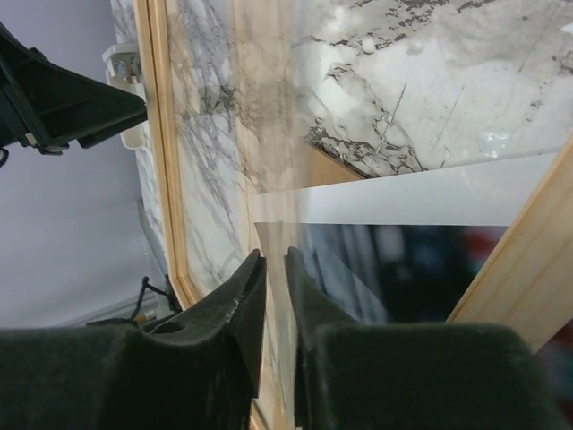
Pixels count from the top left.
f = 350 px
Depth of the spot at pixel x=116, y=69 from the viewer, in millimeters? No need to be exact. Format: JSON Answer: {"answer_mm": 414}
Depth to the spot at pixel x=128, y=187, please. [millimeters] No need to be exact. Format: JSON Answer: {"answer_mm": 682}
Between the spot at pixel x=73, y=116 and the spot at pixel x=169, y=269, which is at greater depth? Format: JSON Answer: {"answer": "spot at pixel x=169, y=269"}
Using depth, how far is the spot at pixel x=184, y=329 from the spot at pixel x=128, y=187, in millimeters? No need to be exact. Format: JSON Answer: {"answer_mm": 681}
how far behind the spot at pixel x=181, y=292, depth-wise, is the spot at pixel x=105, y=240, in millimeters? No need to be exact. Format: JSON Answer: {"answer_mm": 271}
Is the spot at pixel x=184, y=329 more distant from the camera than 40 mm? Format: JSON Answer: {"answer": true}
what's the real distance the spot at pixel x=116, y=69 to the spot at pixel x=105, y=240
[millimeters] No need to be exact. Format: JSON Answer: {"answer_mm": 428}
